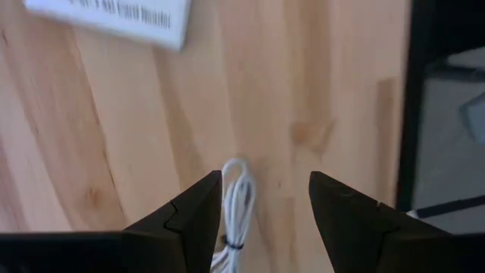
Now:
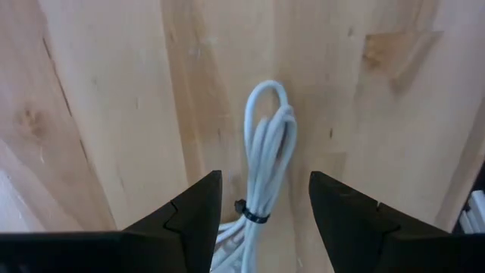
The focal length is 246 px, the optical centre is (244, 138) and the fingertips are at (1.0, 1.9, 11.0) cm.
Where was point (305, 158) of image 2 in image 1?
[265, 204]
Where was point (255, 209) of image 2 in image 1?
[233, 240]
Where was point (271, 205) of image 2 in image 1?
[244, 236]
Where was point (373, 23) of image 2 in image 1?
[293, 117]
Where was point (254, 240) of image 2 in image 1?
[235, 261]
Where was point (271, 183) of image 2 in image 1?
[242, 221]
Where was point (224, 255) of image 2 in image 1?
out of view
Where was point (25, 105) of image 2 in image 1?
[89, 186]
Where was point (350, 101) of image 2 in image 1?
[288, 164]
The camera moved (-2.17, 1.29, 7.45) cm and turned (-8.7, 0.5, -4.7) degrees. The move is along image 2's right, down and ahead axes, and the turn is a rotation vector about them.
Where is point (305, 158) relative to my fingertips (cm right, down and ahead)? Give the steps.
In image 1: (265, 204)
Lens distortion: small
Without the rotation = (265, 204) rotated by (8.7, -0.5, 4.7) degrees = (258, 167)
Disparity in x = 258 - 305 = -47 px
Pixels from centre = 258 - 244 = 14 px
Depth = (focal length * move right - pixels from centre * move ahead) / disparity = (246 * (-2.17) - 14 * 7.45) / (-47) = (-533.82 - 104.3) / (-47) = -638.12 / (-47) = 13.6 cm
Right of the camera = (x - centre x) * depth / focal length = (305 - 244) * 13.6 / 246 = 3.4 cm
Down from the camera = (y - centre y) * depth / focal length = (158 - 138) * 13.6 / 246 = 1.1 cm
From the fingertips = (right, down, depth) - fingertips = (3.4, 1.1, 13.6) - (1.0, 1.9, 11.0) = (2.4, -0.8, 2.6) cm
Would closing now pinch that exact spot? no
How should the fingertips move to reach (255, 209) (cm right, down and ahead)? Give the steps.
In image 1: (233, 240)
Lens distortion: small
Without the rotation = (233, 240) rotated by (8.7, -0.5, 4.7) degrees = (225, 197)
Disparity in x = 225 - 255 = -30 px
Pixels from centre = 225 - 244 = -19 px
Depth = (focal length * move right - pixels from centre * move ahead) / disparity = (246 * (-2.17) - (-19) * 7.45) / (-30) = (-533.82 - (-141.55)) / (-30) = -392.27 / (-30) = 13.1 cm
Right of the camera = (x - centre x) * depth / focal length = (255 - 244) * 13.1 / 246 = 0.6 cm
Down from the camera = (y - centre y) * depth / focal length = (209 - 138) * 13.1 / 246 = 3.8 cm
From the fingertips = (right, down, depth) - fingertips = (0.6, 3.8, 13.1) - (1.0, 1.9, 11.0) = (-0.4, 1.9, 2.1) cm
Would closing now pinch that exact spot? no
